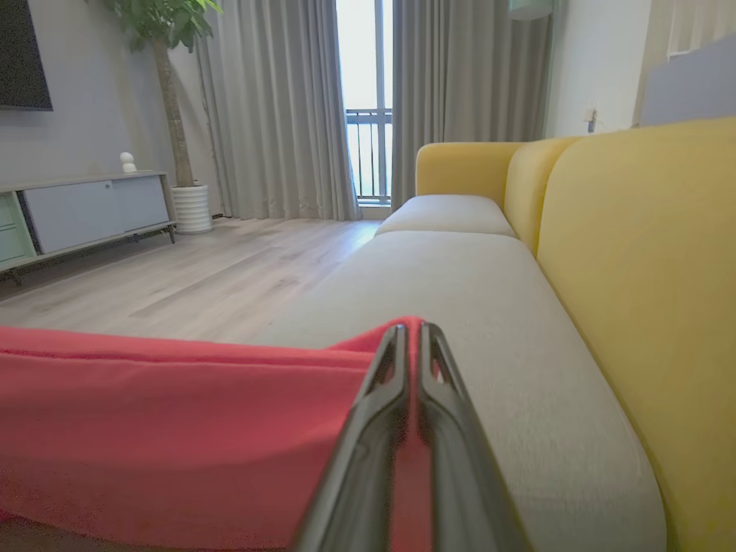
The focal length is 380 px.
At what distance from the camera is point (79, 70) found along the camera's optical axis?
2563mm

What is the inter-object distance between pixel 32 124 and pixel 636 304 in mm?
3034

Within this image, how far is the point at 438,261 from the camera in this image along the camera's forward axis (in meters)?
0.931

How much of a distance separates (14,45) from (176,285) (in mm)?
1545

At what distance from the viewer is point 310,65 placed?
11.099 ft

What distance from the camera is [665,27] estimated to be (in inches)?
45.38

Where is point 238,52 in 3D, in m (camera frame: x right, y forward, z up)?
(-1.110, 3.499, 1.924)

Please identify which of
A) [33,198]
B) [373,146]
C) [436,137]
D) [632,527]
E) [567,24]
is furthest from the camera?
[373,146]

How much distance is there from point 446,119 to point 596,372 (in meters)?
3.102

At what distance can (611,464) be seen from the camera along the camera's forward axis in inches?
13.06

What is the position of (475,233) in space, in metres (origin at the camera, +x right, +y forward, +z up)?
(0.379, 1.311, 0.151)

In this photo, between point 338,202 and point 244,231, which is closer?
point 244,231

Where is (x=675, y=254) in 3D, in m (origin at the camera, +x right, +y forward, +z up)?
(0.348, 0.391, 0.026)

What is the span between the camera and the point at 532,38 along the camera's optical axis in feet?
9.410

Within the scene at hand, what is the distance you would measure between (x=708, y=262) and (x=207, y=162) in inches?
157.07

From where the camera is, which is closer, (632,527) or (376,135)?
(632,527)

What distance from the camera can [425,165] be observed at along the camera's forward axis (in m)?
2.497

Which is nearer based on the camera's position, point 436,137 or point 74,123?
point 74,123

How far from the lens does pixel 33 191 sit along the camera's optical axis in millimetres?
1966

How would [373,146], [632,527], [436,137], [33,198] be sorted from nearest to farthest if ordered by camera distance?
[632,527], [33,198], [436,137], [373,146]

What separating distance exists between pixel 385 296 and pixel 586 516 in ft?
1.564

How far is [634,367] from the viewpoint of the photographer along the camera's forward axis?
448mm

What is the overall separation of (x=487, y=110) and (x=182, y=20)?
7.449 feet
